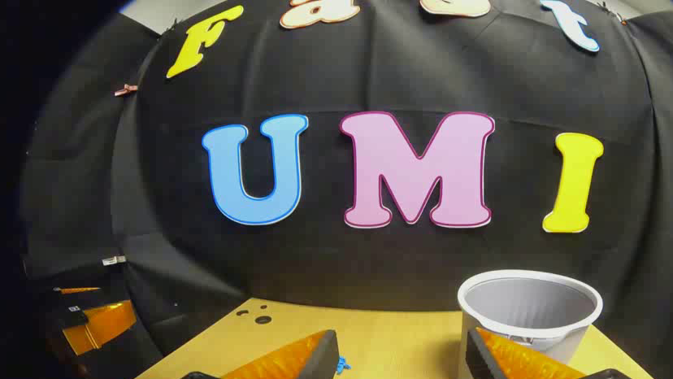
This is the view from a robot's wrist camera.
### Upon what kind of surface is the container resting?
A light yellow, wood-like tabletop.

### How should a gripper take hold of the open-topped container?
It should grasp the rim or the sides gently, so that the container is neither crushed nor tipped over.

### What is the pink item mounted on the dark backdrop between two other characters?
It is a decorative cut-out of the capital letter M.

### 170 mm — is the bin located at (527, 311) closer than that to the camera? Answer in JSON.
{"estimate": false}

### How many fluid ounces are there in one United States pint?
There are 16 fluid ounces in one United States pint.

